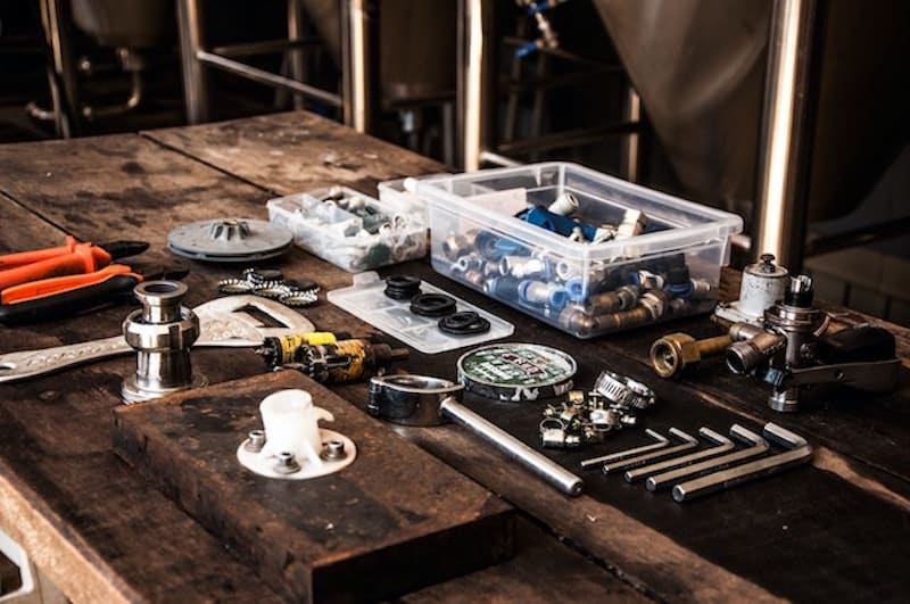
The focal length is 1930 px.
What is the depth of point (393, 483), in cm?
158.1
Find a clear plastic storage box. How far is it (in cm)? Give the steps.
Location: (587, 251)
Opposite edges: (430, 220), (719, 270)
Span in the image = √((719 − 430)² + (270 − 220)²) = 293 px
Real span ≈ 30.6 cm
Distance from the camera = focal length × real span ÷ span in the image = 1930 × 30.6 ÷ 293 = 201.6 cm
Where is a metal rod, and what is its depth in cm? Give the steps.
Location: (267, 77)
Opposite edges: (196, 54), (340, 101)
Span in the image = √((340 − 196)² + (101 − 54)²) = 151 px
Real span ≈ 29.6 cm
Distance from the camera = focal length × real span ÷ span in the image = 1930 × 29.6 ÷ 151 = 378.3 cm
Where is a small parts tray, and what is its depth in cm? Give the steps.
Location: (406, 320)
Opposite edges: (329, 292), (511, 333)
Span in the image = √((511 − 329)² + (333 − 292)²) = 187 px
Real span ≈ 19.3 cm
Distance from the camera = focal length × real span ÷ span in the image = 1930 × 19.3 ÷ 187 = 199.2 cm
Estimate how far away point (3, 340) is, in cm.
193.5
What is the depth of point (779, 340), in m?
1.790
